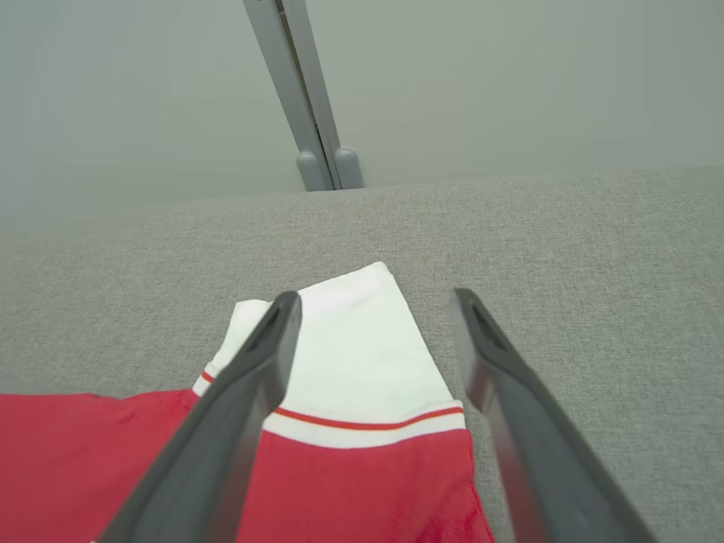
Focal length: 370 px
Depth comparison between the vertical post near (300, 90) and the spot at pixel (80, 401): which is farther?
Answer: The vertical post near (300, 90) sits farther back.
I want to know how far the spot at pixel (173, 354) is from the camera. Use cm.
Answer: Depth: 26.5 cm.
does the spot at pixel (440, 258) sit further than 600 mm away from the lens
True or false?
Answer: False
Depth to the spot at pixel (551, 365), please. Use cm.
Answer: The camera is 21.9 cm from the spot at pixel (551, 365).
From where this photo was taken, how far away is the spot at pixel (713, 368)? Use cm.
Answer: I'd estimate 20.4 cm.
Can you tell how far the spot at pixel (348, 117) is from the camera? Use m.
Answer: Depth: 0.585 m.
